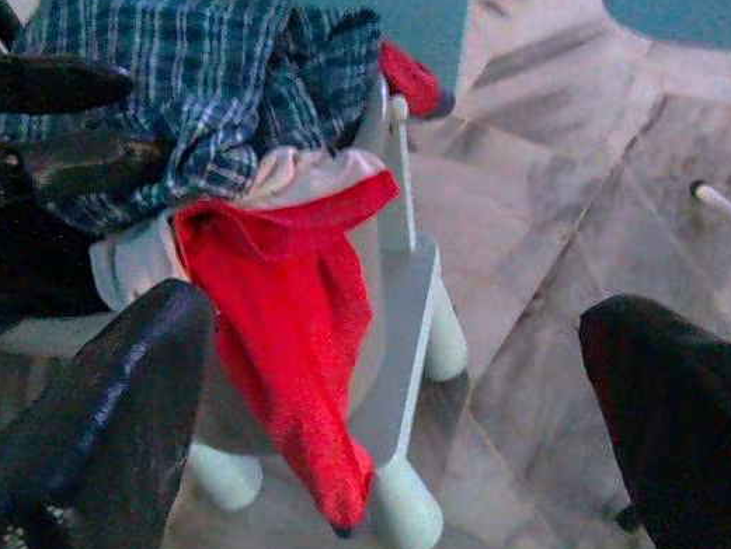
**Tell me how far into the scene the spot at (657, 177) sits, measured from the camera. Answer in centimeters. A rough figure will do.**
105

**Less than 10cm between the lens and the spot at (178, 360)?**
Yes

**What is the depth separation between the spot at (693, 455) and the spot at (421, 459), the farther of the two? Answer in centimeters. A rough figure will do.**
74

